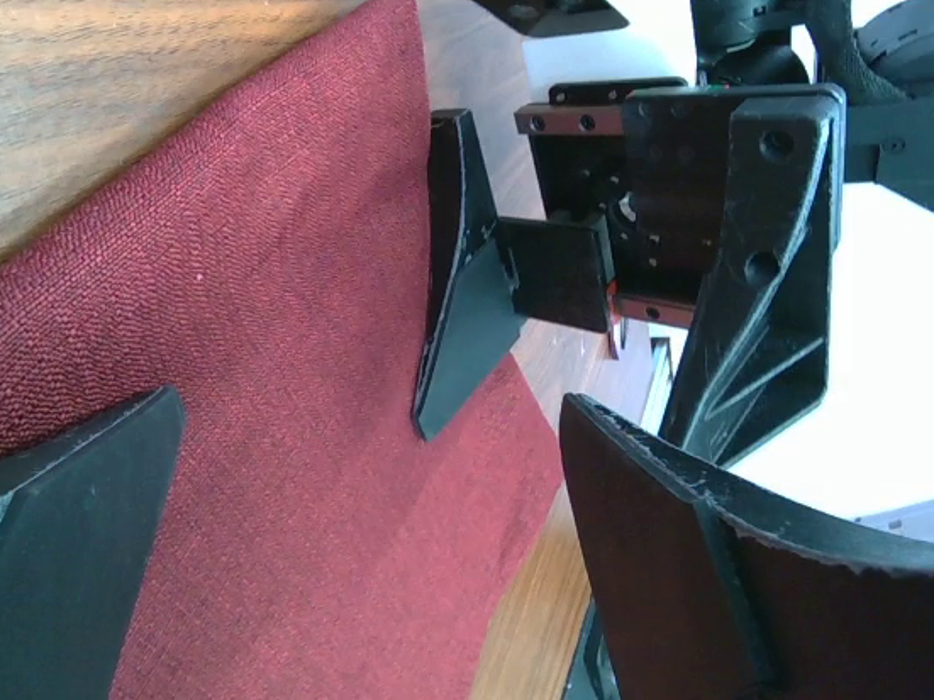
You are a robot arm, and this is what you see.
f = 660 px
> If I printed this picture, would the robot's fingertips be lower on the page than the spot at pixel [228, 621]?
no
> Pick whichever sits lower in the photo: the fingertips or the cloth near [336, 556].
the cloth near [336, 556]
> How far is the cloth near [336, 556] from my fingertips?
82 millimetres
